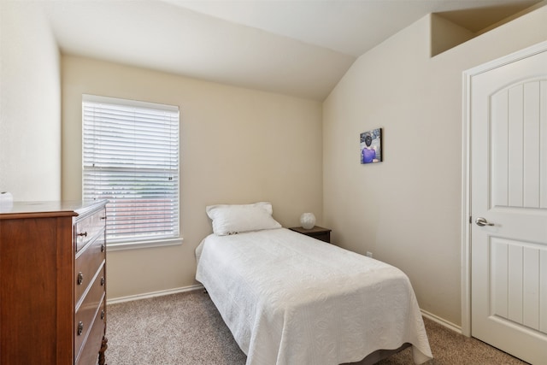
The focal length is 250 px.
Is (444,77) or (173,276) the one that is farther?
(173,276)

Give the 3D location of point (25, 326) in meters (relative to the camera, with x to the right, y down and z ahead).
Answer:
(-0.78, 0.45, 0.79)

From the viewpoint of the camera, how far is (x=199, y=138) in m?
3.00

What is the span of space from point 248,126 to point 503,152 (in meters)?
2.52

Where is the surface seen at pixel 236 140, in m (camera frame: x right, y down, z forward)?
(-0.47, -0.53, 3.20)

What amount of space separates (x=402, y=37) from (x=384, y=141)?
3.44ft

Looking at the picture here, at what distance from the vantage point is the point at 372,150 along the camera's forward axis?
2.87 metres

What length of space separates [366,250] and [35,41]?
11.5ft

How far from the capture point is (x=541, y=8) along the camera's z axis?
167 centimetres

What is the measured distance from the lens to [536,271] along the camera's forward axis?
5.53 feet

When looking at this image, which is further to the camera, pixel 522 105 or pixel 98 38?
pixel 98 38

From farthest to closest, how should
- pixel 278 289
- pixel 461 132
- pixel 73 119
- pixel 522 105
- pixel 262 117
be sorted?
pixel 262 117, pixel 73 119, pixel 461 132, pixel 522 105, pixel 278 289

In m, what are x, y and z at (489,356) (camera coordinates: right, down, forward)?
(1.53, 1.24, 1.79)

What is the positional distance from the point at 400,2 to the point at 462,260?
2.27m

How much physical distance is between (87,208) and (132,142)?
1.94 meters

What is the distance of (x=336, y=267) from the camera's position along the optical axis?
1679 millimetres

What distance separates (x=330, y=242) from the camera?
3.46 meters

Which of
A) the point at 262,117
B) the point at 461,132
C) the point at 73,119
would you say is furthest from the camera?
the point at 262,117

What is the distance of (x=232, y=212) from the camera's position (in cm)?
290

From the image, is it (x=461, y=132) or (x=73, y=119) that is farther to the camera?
(x=73, y=119)

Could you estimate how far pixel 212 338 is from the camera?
201 centimetres

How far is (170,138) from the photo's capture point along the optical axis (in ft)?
9.48

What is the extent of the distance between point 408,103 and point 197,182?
2426 millimetres
